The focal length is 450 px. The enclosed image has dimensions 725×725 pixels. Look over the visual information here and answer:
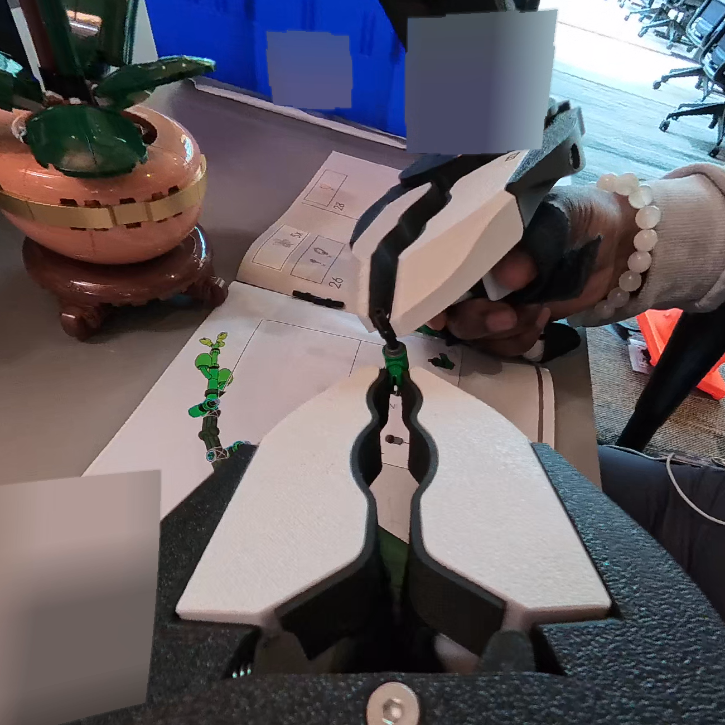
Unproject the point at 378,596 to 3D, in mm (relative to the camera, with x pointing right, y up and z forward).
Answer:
(6, -81, 148)

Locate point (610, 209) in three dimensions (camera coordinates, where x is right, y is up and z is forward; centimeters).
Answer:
(12.7, 7.6, 22.4)

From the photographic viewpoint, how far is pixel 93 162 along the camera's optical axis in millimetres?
161

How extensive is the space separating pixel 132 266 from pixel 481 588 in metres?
0.205

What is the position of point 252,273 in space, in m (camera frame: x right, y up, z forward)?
(-0.056, 0.046, 0.252)

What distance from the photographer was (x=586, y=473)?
7.75 inches

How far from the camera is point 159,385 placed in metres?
0.201

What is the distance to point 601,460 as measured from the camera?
0.355m

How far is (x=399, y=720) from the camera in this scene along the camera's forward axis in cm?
4.9

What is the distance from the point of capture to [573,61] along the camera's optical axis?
12.556 ft

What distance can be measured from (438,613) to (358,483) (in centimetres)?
2.6

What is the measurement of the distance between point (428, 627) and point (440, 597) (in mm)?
93

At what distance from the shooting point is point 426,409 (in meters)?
0.104

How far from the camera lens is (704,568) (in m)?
0.258

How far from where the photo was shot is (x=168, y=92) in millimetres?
420

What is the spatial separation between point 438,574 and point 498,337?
17.7 centimetres

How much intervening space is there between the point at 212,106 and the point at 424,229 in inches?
13.81

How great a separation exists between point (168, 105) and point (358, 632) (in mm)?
423
